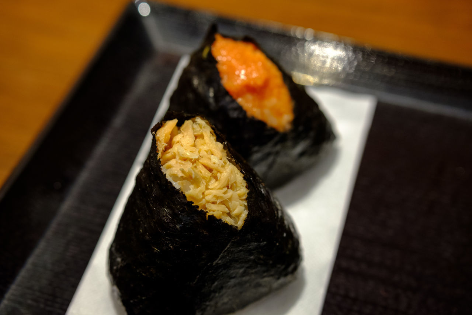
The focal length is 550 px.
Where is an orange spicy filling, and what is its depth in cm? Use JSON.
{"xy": [254, 82], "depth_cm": 28.1}
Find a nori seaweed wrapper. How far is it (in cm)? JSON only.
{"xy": [198, 246], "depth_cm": 23.3}
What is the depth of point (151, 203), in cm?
23.5
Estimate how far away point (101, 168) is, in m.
0.336
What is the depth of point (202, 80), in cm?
28.5
